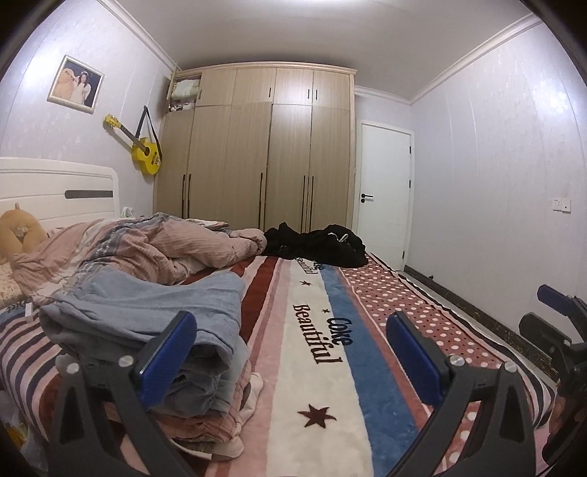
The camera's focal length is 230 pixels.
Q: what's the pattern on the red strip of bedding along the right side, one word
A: dots
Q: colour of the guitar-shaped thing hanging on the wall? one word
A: yellow
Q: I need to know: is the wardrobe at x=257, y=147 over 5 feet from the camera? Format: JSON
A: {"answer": true}
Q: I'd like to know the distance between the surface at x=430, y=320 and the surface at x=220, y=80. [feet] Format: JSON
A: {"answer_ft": 9.1}
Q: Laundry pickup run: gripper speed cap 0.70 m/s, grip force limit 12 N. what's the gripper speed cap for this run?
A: The gripper speed cap is 0.70 m/s.
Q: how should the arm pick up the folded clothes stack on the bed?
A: support from underneath, keep it level
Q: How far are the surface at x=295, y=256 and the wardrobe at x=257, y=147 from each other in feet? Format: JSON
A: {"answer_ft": 4.5}
